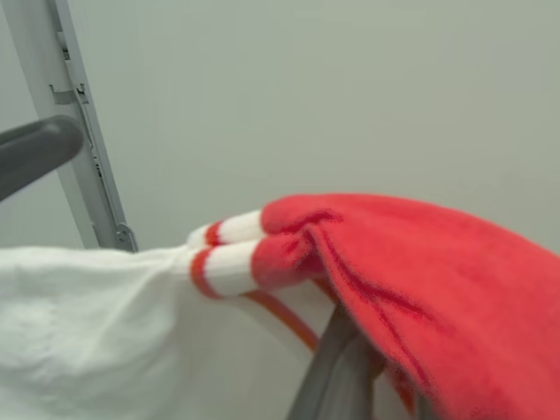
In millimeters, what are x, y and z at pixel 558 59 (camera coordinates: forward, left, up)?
(471, -337, 186)

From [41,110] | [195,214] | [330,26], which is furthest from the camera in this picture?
[195,214]

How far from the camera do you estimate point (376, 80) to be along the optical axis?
0.586 m

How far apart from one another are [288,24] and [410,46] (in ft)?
0.563

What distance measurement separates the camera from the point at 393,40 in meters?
0.553

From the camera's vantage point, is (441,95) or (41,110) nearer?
(441,95)

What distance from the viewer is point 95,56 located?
0.785 m

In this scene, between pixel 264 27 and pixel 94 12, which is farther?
pixel 94 12

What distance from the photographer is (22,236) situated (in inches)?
28.19

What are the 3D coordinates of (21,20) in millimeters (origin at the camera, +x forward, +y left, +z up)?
(681, 352, 263)

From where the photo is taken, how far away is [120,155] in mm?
857

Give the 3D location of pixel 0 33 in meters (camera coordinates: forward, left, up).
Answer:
(0.654, 0.364, 0.235)

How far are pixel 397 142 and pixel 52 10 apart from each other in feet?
1.813

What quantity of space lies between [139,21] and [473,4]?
0.495 m

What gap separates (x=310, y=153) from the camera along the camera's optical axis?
26.81 inches

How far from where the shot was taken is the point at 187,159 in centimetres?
79.5

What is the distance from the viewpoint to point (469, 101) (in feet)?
1.769

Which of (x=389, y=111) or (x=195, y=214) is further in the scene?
(x=195, y=214)

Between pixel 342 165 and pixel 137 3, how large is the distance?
1.275 ft

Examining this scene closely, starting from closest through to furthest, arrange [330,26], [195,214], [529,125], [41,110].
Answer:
[529,125]
[330,26]
[41,110]
[195,214]

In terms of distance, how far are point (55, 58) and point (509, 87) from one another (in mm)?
671

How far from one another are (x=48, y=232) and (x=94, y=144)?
0.577 ft

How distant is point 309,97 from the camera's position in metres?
0.643
